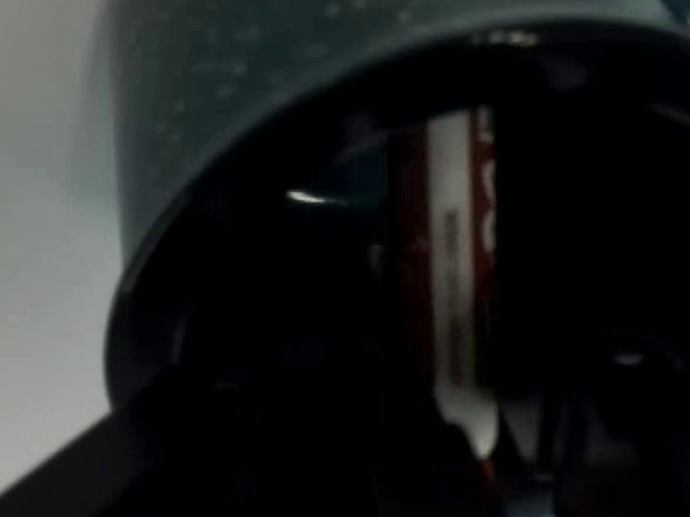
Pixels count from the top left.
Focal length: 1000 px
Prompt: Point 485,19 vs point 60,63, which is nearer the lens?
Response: point 485,19

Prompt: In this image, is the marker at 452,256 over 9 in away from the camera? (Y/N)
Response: N

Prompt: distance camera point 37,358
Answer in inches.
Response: 10.0 in

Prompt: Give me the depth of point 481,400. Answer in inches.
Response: 6.2 in

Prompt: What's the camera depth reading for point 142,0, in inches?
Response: 6.3 in

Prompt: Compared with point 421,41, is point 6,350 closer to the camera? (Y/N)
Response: N

